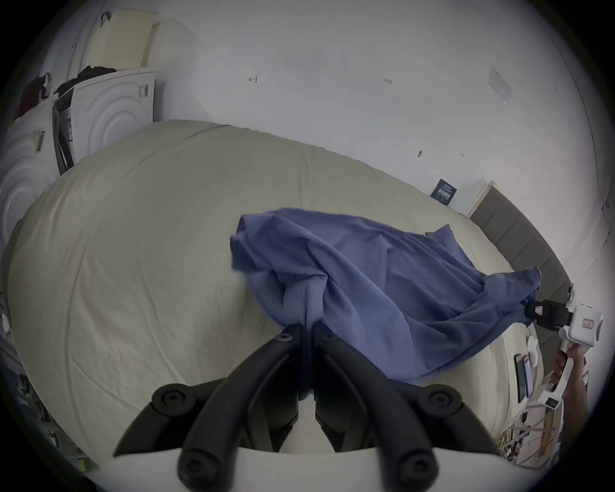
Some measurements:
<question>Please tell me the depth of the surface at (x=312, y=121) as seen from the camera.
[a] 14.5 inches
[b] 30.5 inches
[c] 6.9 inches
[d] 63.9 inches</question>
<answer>b</answer>
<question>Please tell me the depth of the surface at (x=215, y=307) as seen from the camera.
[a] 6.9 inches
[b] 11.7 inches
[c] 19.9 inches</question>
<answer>a</answer>
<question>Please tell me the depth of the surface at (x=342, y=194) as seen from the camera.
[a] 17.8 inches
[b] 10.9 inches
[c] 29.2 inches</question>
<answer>a</answer>
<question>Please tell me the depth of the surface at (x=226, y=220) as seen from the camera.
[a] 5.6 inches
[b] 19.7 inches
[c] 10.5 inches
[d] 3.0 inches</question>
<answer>c</answer>
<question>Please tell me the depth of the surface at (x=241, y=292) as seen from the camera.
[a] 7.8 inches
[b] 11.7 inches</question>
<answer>a</answer>
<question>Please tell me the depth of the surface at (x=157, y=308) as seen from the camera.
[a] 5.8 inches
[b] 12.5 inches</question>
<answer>a</answer>
